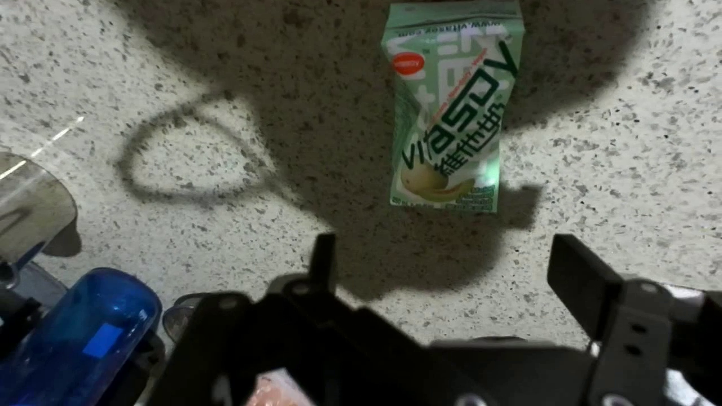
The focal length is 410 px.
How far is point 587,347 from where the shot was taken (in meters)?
0.359

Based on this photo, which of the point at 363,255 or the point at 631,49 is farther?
the point at 363,255

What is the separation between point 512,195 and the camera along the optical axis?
0.913ft

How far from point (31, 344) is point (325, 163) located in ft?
1.064

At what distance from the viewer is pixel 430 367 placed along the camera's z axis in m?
0.078

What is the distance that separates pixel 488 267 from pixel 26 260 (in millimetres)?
382

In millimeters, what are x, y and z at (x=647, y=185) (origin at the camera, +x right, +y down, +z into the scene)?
(174, -11, 254)

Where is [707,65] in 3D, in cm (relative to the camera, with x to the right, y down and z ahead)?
(17.1, -6.9, 20.7)

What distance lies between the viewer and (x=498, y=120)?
0.647 ft

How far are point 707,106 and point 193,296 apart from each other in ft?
1.439

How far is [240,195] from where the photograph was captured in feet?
1.077

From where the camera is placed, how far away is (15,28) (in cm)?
27.1

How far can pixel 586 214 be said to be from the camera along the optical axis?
27.6 centimetres

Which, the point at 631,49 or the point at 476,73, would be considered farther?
the point at 631,49

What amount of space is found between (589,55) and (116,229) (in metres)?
0.407

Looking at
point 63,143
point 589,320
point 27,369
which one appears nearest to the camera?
point 589,320

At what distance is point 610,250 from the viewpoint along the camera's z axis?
29.0 centimetres

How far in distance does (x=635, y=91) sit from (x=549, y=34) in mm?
58

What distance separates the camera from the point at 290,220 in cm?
33.5

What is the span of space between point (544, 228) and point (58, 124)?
0.371 metres

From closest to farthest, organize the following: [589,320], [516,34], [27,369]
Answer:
[589,320]
[516,34]
[27,369]

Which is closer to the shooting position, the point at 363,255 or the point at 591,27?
the point at 591,27

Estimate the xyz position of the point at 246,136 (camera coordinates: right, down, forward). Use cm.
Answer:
(-8.3, -4.7, 29.1)
